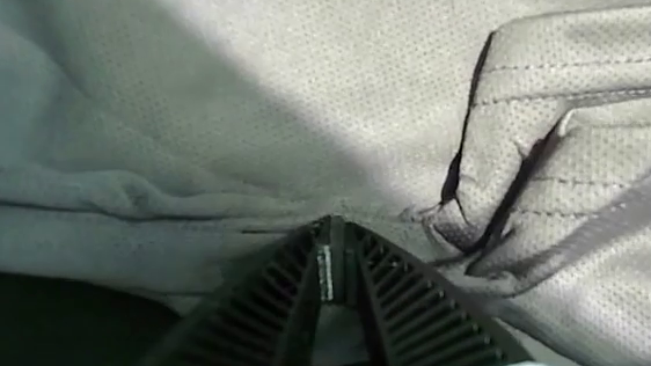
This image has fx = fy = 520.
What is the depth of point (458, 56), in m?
0.130
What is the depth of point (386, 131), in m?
0.130
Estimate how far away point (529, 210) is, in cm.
12.6
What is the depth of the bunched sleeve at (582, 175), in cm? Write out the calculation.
Real size ≈ 8.5 cm
Edge pixels: (582, 12), (582, 363)
Size in the image = 363 − 12 = 351 px
Distance = focal length × real size ÷ size in the image = 520 × 8.5 ÷ 351 = 12.6 cm
